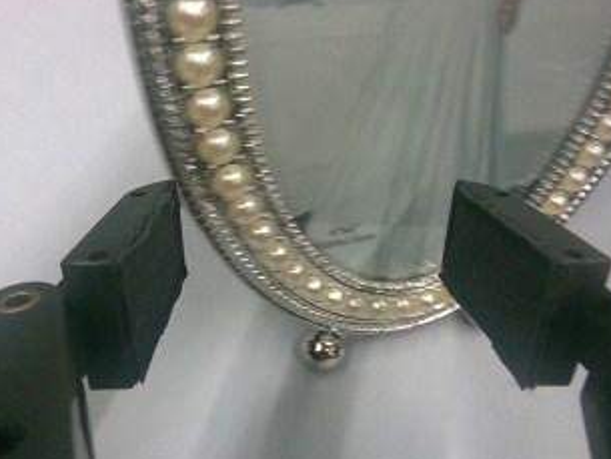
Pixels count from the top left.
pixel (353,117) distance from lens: 10.1 centimeters
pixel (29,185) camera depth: 16.1 centimeters
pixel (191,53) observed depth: 7.3 centimeters
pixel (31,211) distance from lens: 15.3 centimeters
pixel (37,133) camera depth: 17.8 centimeters
